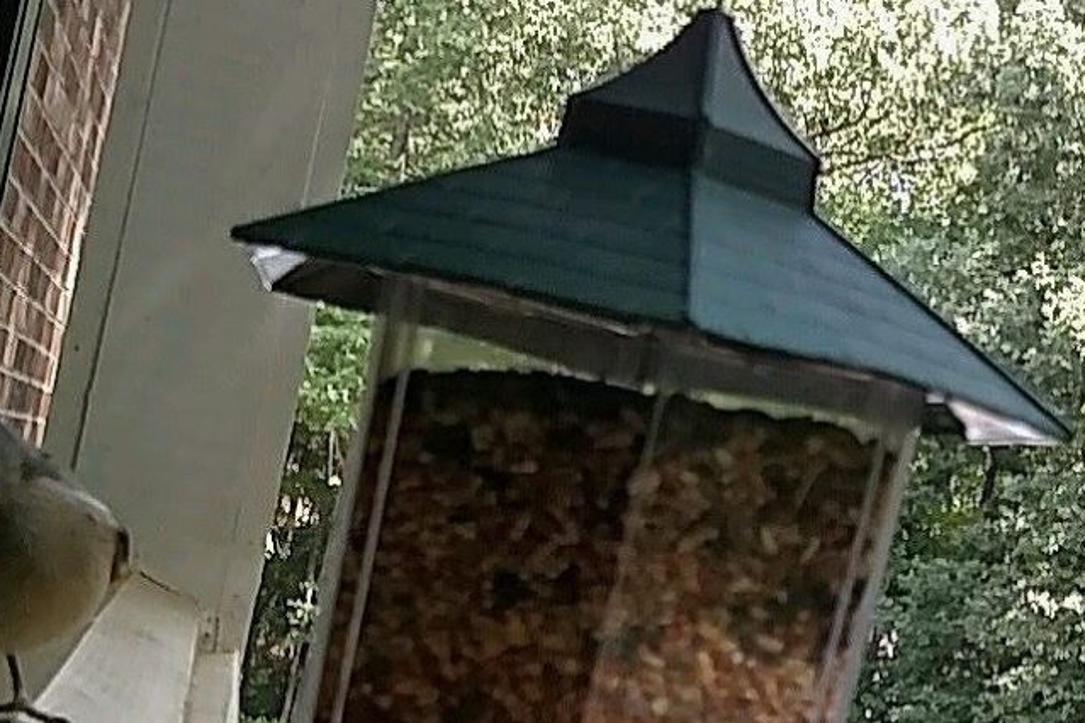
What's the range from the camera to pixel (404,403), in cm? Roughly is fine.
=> approximately 88 centimeters
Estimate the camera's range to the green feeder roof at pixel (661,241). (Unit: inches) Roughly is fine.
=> approximately 32 inches
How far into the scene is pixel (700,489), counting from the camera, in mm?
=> approximately 845 millimeters
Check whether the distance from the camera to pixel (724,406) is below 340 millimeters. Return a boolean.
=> false
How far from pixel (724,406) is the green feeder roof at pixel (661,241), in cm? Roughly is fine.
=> approximately 5 centimeters
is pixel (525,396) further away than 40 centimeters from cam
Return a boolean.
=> true
